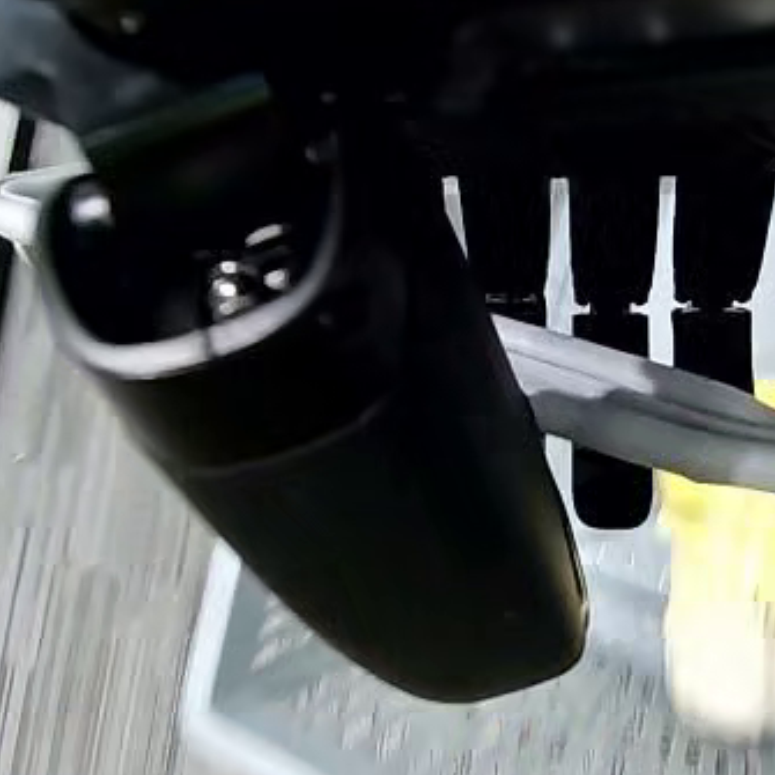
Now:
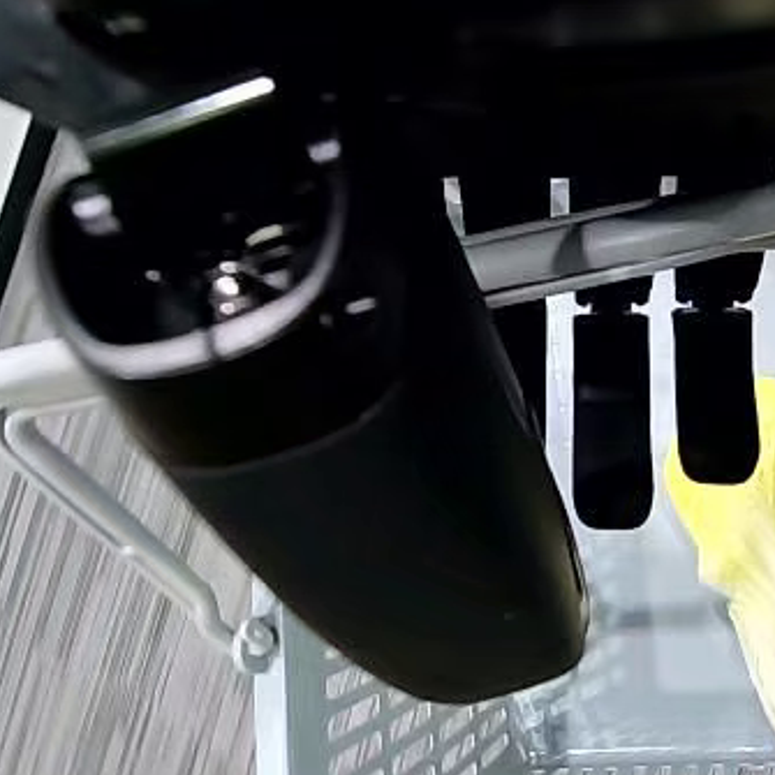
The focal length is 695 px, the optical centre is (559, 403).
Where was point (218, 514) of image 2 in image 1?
on the gripper
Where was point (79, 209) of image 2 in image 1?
on the gripper
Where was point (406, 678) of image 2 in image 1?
on the gripper
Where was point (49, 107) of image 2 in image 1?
on the gripper
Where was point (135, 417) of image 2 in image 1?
on the gripper
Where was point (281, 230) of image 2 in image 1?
on the gripper
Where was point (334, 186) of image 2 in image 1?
on the gripper
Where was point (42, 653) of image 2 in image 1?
out of view
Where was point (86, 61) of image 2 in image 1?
on the gripper
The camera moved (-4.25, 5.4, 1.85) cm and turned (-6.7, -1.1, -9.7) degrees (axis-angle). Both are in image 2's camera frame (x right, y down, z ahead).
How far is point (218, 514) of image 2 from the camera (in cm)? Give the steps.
Match in image 1: it moves with the camera, so can't triangulate
Estimated depth ≈ 6.4 cm
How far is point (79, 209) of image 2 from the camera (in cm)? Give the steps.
Match in image 1: it moves with the camera, so can't triangulate
Estimated depth ≈ 5.8 cm
